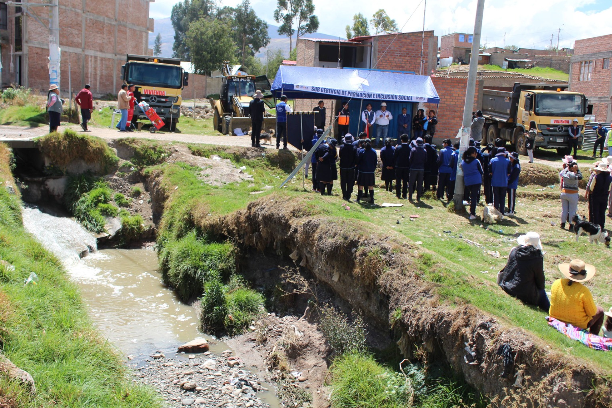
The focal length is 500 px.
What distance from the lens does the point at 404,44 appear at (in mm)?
23109

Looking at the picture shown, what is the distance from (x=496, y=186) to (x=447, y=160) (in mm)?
1729

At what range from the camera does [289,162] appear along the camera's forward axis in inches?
614

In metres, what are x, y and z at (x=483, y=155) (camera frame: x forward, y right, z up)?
(12.74, 4.53, 1.23)

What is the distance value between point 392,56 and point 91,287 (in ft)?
58.0

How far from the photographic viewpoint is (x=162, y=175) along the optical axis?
45.9 ft

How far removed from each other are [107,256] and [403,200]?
7.58 meters

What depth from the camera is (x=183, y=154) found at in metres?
15.0

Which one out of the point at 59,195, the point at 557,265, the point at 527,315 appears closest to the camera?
the point at 527,315

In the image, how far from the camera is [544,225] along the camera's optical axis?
11507mm

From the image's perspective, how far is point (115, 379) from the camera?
21.0 ft

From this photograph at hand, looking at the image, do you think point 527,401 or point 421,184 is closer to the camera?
point 527,401

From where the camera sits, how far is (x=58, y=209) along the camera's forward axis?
1380 cm

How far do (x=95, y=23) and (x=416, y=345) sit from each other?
35.5m

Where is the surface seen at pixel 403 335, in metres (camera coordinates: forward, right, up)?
(6.45, 1.26, -1.69)

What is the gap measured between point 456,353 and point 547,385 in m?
1.13

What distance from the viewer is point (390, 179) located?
13623 millimetres

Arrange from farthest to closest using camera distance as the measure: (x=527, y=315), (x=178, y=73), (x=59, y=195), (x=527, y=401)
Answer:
1. (x=178, y=73)
2. (x=59, y=195)
3. (x=527, y=315)
4. (x=527, y=401)

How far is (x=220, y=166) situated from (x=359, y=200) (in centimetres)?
454

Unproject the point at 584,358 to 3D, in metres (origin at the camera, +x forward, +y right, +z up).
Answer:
(4.59, 2.55, -1.42)

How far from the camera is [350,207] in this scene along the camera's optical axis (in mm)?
10316

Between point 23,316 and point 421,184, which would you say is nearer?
point 23,316

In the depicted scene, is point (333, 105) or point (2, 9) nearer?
point (333, 105)
